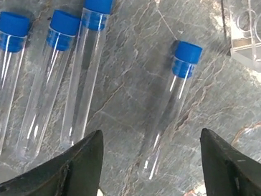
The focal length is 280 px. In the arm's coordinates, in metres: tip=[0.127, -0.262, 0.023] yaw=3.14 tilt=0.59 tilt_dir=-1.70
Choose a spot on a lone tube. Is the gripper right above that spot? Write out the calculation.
Lone tube: at (172, 105)
Going straight down, the gripper lands at: (149, 126)
Gap right in the image ≈ 0.014 m
Gap up in the image ≈ 0.013 m
Image right, in the arm's axes = (cos(yaw), sin(yaw)) = (cos(3.14), sin(3.14)) = (-1.000, 0.002)
Image up, in the arm's axes = (-sin(yaw), cos(yaw)) = (-0.002, -1.000)
Move = gap right · image right + gap up · image up = 0.014 · (-1.000, 0.002) + 0.013 · (-0.002, -1.000) = (-0.014, -0.013) m
Target = tip + move = (0.127, -0.262) + (-0.014, -0.013) = (0.113, -0.275) m
Distance to move = √((-0.014)² + (-0.013)²) = 0.019 m
Lined up (within 0.02 m)? 0.019 < 0.02, so yes
